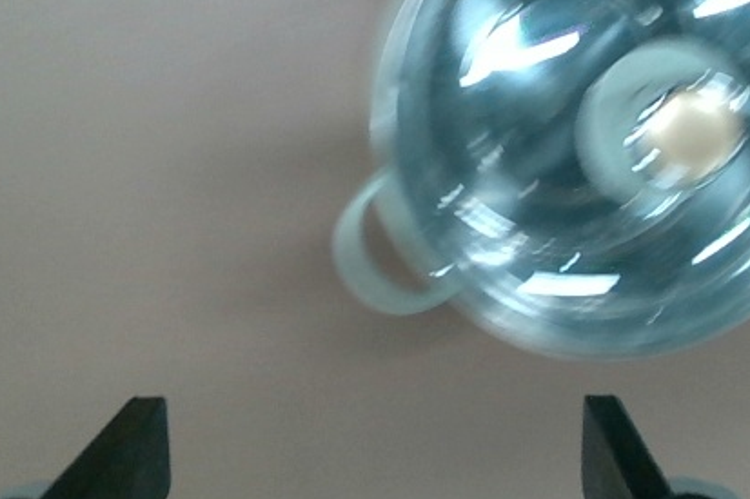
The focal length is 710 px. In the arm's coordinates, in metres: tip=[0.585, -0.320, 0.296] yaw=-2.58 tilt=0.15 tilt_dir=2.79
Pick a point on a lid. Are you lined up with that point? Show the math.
Lid: pixel (623, 115)
Going straight down, the gripper lands at: (365, 195)
Error right in the image ≈ 0.123 m
Error up in the image ≈ 0.038 m
Image right, in the arm's axes = (cos(yaw), sin(yaw)) = (cos(-2.58), sin(-2.58)) = (-0.846, -0.533)
Image up, in the arm's axes = (-sin(yaw), cos(yaw)) = (0.533, -0.846)
Move = error right · image right + error up · image up = 0.123 · (-0.846, -0.533) + 0.038 · (0.533, -0.846) = (-0.084, -0.098) m
Goal = tip + move = (0.585, -0.320) + (-0.084, -0.098) = (0.501, -0.418) m
Distance to move = √((-0.084)² + (-0.098)²) = 0.129 m
Lined up (within 0.02 m)? 0.129 ≥ 0.02, so no
